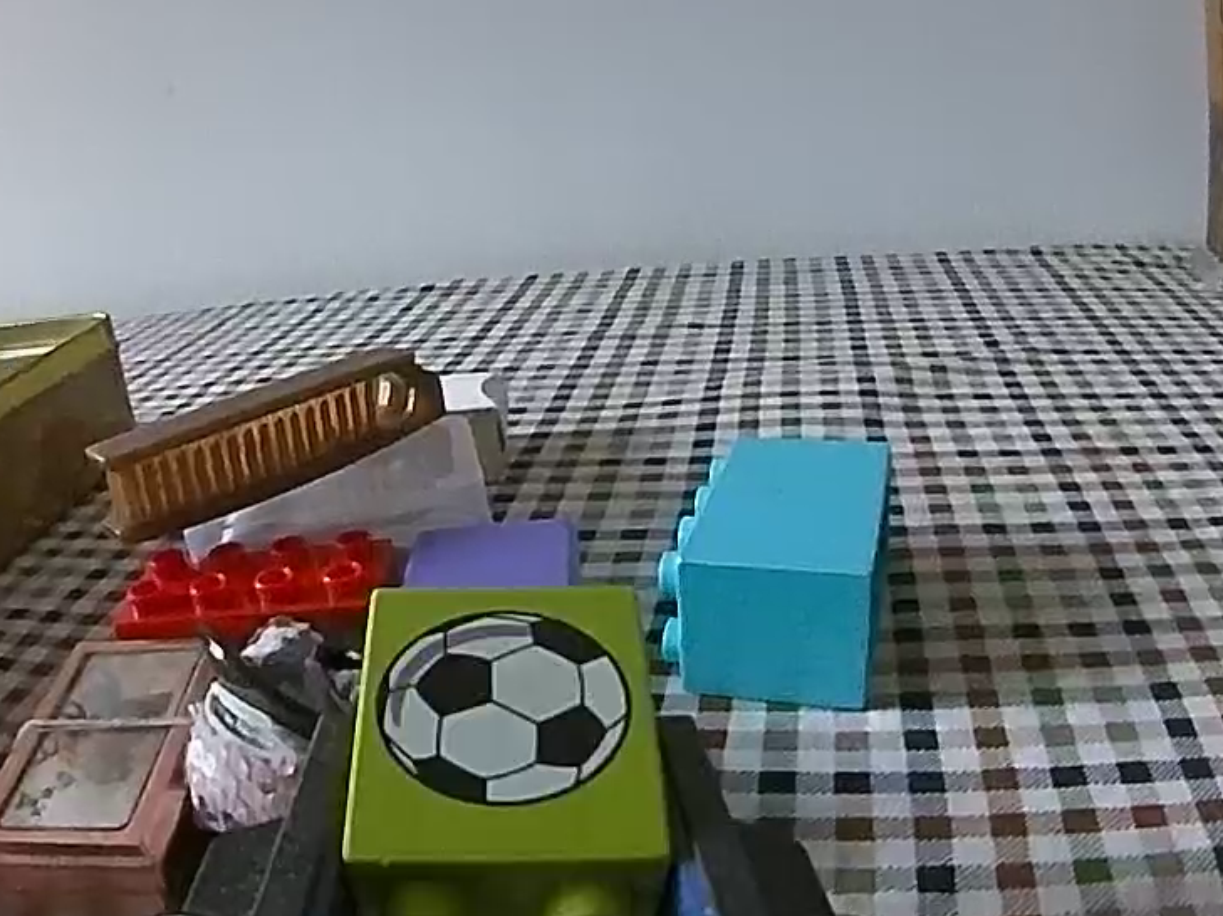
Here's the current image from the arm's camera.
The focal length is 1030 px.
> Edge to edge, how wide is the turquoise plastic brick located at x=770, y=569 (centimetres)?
4.1 centimetres
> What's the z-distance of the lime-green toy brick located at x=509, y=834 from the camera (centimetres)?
9.3 centimetres
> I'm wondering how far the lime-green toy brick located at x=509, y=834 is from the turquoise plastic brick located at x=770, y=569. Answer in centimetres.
10.5 centimetres
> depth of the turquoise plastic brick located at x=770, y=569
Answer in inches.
7.2 inches
